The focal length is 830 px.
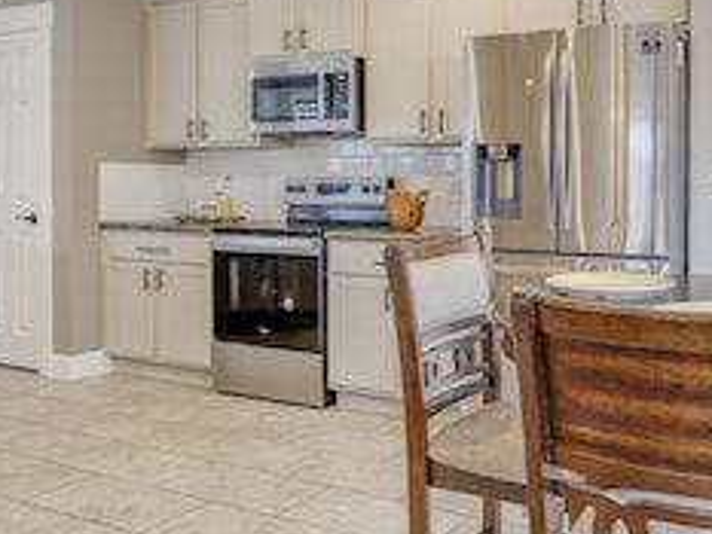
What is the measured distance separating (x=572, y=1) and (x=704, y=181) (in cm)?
104

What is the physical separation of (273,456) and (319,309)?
0.85m

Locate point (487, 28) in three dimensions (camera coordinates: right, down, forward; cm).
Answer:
(66, -117, 397)

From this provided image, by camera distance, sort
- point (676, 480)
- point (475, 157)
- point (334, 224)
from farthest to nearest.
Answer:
point (334, 224) > point (475, 157) > point (676, 480)

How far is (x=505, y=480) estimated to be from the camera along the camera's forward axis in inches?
59.9

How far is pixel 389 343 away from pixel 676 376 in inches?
122

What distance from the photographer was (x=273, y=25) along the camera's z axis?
4.68m

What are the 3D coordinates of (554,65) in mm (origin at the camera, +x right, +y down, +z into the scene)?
(858, -863, 3418)

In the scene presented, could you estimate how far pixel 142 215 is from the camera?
5404mm

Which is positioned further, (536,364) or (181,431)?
(181,431)

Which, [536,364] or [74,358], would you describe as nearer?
[536,364]

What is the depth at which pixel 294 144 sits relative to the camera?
4.96m

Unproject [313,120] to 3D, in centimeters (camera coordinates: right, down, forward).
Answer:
(-19, -79, 451)

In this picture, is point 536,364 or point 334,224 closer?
point 536,364

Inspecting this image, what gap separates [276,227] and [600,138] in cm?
178

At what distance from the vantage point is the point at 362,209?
15.4 ft

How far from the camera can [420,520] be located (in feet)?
5.55

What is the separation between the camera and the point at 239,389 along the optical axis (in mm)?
4543

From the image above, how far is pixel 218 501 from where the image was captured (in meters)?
3.12

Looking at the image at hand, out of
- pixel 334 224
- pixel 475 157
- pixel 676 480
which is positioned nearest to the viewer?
pixel 676 480

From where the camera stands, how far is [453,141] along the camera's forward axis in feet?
14.0

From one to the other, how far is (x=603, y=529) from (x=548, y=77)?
2.72 m

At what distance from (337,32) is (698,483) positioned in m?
3.86
